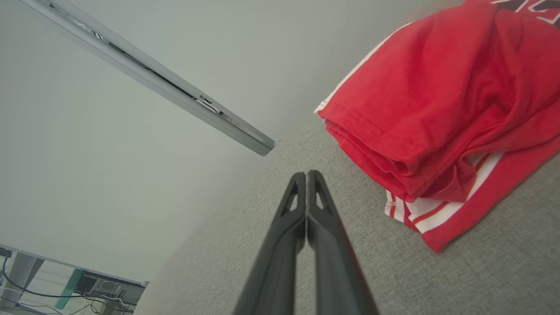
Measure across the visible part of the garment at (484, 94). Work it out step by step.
Real size: about 14.4 cm
Opposite edges: (421, 19), (543, 164)
Size in pixels = sqrt((543 - 421)^2 + (164 - 19)^2) = 189 px
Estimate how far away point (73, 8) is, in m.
0.524
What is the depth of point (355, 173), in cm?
25.8
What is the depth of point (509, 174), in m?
0.152
